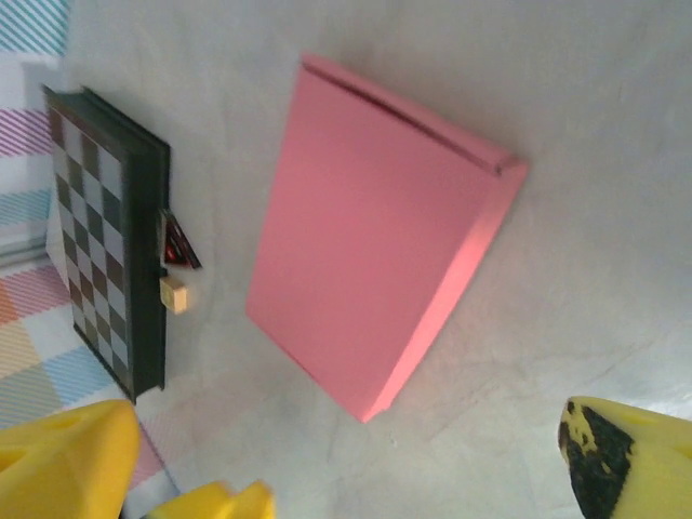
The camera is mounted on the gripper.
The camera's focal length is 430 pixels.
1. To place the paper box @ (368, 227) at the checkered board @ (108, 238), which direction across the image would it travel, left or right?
Left.
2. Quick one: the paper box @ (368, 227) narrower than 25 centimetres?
Yes.
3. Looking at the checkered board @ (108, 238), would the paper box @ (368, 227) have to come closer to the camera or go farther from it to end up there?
Farther.
